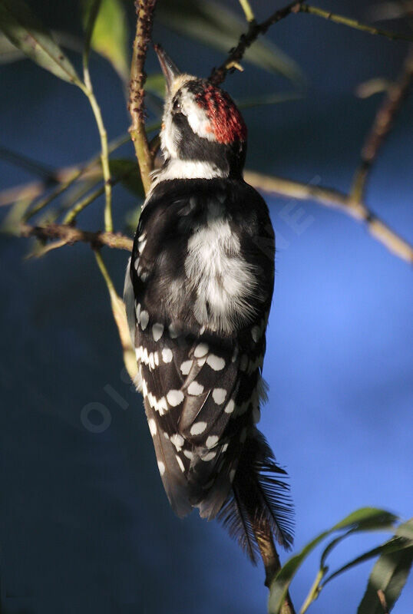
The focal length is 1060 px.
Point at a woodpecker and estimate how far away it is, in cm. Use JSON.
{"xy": [205, 318], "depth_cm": 34.0}
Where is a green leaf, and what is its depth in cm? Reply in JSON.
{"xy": [371, 555], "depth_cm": 29.6}
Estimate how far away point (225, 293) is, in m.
0.342
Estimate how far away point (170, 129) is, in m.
0.390
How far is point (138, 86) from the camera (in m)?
0.318
